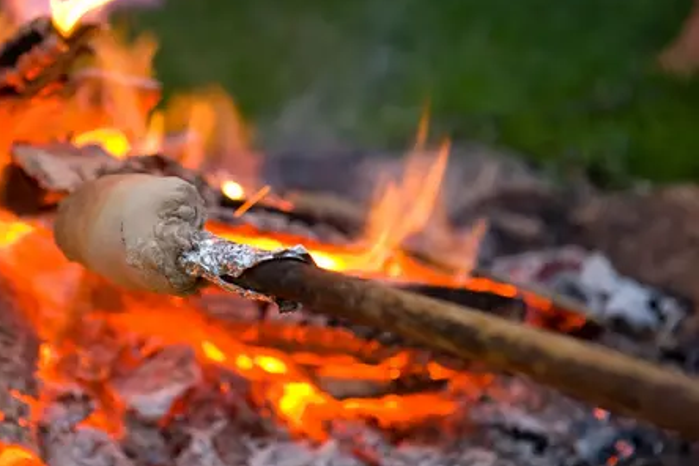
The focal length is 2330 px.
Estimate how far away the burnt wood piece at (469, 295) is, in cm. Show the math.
Edges: (282, 204), (590, 337)
Actual span ≈ 19.0 cm
Span in the image = √((590 - 282)² + (337 - 204)²) = 335 px
Depth = focal length × actual span / span in the image = 2330 × 19.0 / 335 = 132.1 cm
